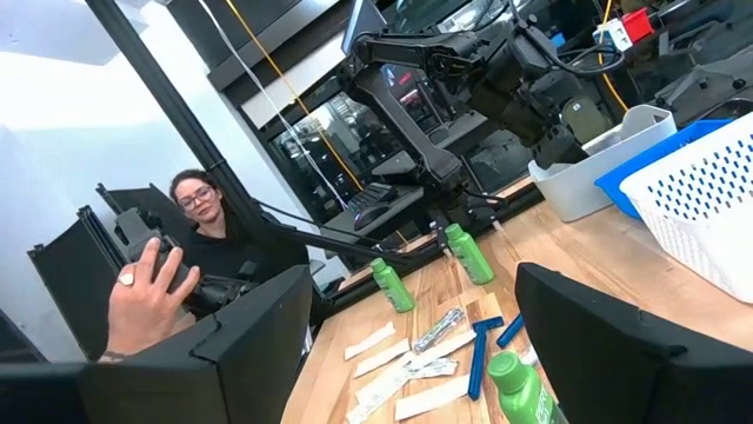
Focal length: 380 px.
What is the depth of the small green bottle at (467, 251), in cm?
56.7
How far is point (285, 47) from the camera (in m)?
3.465
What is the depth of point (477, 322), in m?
0.477
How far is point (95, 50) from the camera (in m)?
2.860
